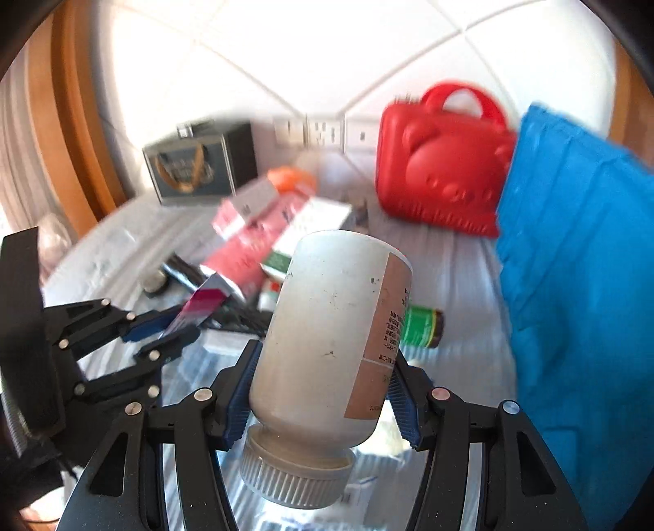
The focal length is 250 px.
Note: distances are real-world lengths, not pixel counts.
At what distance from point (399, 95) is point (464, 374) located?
1.645 ft

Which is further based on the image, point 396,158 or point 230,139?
point 230,139

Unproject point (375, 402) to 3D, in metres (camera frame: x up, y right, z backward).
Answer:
(-0.047, 0.020, -0.085)

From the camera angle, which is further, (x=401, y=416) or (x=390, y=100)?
(x=390, y=100)

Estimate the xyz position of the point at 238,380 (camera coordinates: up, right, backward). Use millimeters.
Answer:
(-38, -31, -85)

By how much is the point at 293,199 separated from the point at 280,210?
0.03 metres

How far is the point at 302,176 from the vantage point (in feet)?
1.56

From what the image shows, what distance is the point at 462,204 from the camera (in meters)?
0.37

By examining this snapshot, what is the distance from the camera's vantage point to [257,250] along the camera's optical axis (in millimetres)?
337

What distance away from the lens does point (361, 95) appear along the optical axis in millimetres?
407

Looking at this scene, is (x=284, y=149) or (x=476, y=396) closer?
(x=476, y=396)

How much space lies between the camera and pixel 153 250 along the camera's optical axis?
1.377 ft

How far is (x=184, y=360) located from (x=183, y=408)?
25.0 centimetres

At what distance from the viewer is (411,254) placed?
395 millimetres

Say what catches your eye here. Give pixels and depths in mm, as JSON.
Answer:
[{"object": "large white pill bottle", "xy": [331, 339], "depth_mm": 84}, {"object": "red bear case", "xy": [442, 163], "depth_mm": 335}, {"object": "dark gift bag", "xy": [196, 163], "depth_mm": 452}]

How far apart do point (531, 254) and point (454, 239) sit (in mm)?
243

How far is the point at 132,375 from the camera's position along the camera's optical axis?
0.11 m

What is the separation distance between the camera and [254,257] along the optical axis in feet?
1.08
